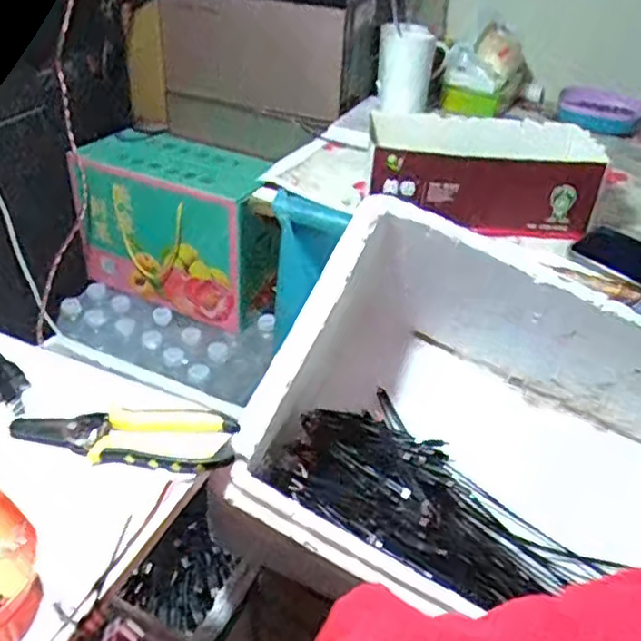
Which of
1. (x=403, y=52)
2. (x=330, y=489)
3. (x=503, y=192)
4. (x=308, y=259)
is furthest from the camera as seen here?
(x=403, y=52)

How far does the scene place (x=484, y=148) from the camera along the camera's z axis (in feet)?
2.96

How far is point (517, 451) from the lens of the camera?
2.703 feet

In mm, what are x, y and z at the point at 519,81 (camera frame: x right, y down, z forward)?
(313, -376, 1079)

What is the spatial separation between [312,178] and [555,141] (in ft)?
0.95

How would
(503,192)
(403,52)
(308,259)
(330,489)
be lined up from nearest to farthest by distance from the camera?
(330,489) < (503,192) < (308,259) < (403,52)

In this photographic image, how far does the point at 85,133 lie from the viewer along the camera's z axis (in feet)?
3.49

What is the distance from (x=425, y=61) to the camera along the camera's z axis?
987mm

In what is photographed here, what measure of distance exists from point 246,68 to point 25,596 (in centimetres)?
84.1

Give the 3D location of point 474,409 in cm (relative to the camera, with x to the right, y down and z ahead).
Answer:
(18.5, 10.7, 82.4)

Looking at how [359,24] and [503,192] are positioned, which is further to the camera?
[359,24]

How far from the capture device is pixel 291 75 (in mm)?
1025

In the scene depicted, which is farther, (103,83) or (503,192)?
(103,83)

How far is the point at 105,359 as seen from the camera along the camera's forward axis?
1048mm

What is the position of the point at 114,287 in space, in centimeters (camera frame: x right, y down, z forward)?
(-35.0, -5.6, 116.8)

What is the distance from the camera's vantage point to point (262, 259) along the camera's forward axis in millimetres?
1034

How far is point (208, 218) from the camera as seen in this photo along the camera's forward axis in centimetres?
100.0

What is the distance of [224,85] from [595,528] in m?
0.82

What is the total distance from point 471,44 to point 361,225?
521mm

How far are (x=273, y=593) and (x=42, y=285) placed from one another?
629 mm

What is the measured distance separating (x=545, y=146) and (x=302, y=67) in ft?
1.26

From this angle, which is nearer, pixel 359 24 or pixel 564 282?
pixel 564 282

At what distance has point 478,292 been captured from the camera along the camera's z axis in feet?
2.38
